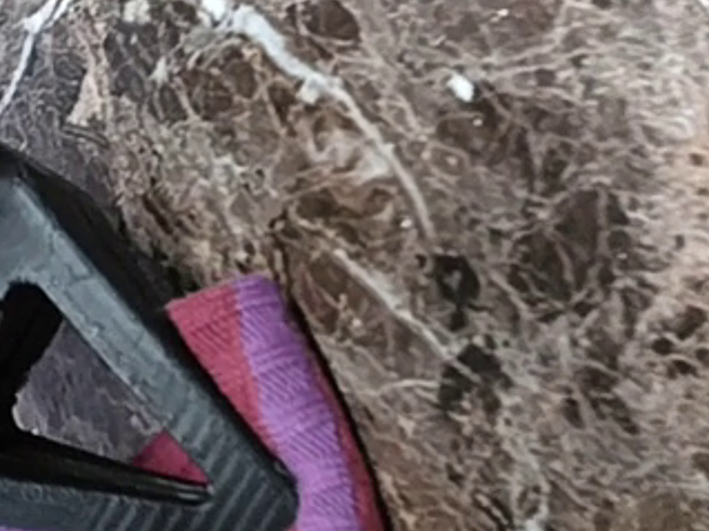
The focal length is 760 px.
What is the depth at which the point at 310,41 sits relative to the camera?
0.145m

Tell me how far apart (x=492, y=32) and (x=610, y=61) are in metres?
0.022

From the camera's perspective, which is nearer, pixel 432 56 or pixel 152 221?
pixel 432 56

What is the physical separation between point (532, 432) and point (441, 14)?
73 mm

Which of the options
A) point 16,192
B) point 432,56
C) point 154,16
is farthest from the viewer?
point 154,16

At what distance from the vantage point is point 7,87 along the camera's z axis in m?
0.211

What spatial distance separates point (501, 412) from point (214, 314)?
5.1cm

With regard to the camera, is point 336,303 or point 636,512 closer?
point 636,512

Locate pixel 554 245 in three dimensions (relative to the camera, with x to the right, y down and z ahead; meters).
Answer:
(0.032, -0.003, 0.118)

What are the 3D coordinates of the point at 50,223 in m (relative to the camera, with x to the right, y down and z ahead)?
(-0.047, -0.006, 0.111)

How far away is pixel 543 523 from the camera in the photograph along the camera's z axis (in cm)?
12.0

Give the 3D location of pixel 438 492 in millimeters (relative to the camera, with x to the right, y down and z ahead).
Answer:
(15, 40, 131)

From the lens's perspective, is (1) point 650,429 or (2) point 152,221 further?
(2) point 152,221

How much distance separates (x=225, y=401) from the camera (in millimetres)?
126

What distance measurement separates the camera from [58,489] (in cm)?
11.7

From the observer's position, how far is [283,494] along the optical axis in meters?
0.126

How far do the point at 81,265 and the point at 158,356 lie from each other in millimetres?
19

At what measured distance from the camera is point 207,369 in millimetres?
128

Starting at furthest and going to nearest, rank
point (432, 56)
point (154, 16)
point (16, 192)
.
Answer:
1. point (154, 16)
2. point (432, 56)
3. point (16, 192)

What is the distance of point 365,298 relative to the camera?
0.457ft

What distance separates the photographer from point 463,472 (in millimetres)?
128

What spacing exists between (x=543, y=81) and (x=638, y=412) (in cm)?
5.4
